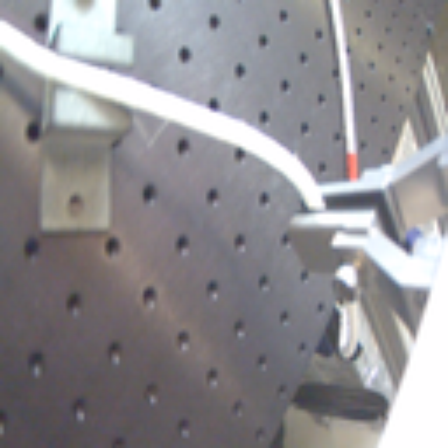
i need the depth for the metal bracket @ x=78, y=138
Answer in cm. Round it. ~13 cm.
